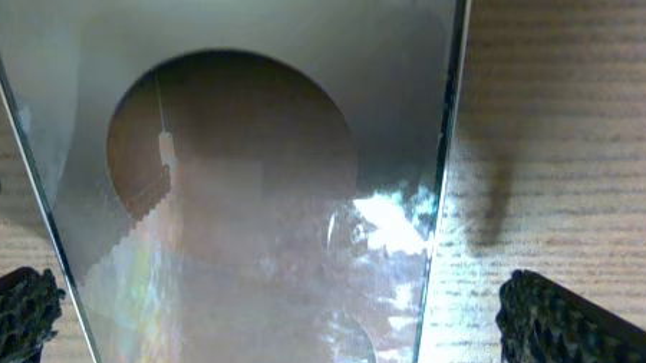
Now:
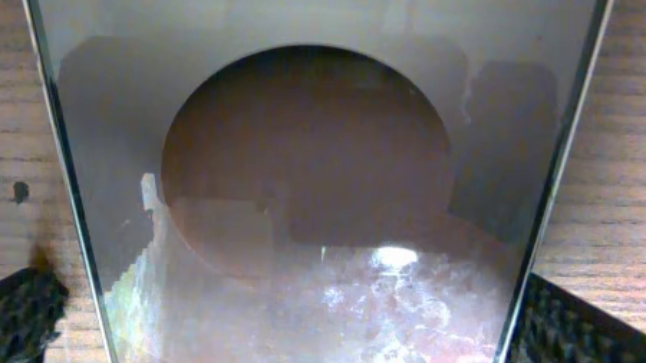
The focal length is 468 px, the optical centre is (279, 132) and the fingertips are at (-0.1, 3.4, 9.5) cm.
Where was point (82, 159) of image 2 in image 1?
[44, 157]
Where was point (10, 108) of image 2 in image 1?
out of view
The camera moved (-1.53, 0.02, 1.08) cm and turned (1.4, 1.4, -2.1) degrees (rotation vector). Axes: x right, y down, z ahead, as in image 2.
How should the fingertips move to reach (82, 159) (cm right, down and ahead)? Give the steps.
Same point in image 1: (44, 157)
Lens distortion: small
With the camera's turn undone = (44, 157) rotated by (-1.4, -1.4, 2.1) degrees = (28, 160)
Disparity in x = 28 - 82 = -54 px
Pixels from centre = 28 - 279 = -251 px
Depth = (focal length * move right - pixels from centre * move ahead) / disparity = (468 * (-1.53) - (-251) * 1.08) / (-54) = (-716.04 - (-271.08)) / (-54) = -444.96 / (-54) = 8.2 cm
Right of the camera = (x - centre x) * depth / focal length = (82 - 279) * 8.2 / 468 = -3.5 cm
Down from the camera = (y - centre y) * depth / focal length = (159 - 132) * 8.2 / 468 = 0.5 cm
From the fingertips = (right, down, depth) - fingertips = (-3.5, 0.5, 8.2) - (-0.1, 3.4, 9.5) = (-3.4, -2.9, -1.3) cm
Between the fingers? no
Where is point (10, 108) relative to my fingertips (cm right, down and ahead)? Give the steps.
Same point in image 1: out of view, so can't triangulate
Depth by eye: about 7.7 cm
Right of the camera = (x - centre x) * depth / focal length = (10 - 279) * 7.7 / 468 = -4.4 cm
Down from the camera = (y - centre y) * depth / focal length = (108 - 132) * 7.7 / 468 = -0.4 cm
From the fingertips = (right, down, depth) - fingertips = (-4.4, -0.4, 7.7) - (-0.1, 3.4, 9.5) = (-4.3, -3.8, -1.8) cm
Between the fingers? no
